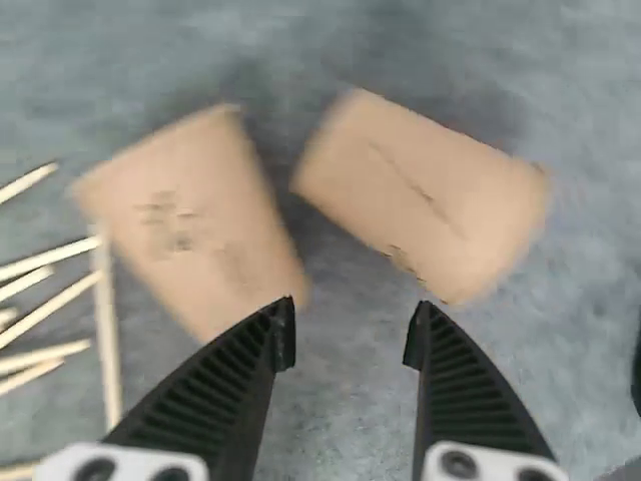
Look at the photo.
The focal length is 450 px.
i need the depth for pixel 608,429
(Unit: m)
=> 0.251 metres
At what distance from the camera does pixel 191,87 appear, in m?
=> 0.221 metres
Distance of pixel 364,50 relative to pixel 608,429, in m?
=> 0.244 metres
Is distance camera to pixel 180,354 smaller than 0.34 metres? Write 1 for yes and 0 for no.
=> 1
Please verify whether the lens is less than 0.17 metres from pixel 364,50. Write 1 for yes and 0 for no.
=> 0
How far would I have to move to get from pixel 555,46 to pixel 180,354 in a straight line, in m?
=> 0.246 metres
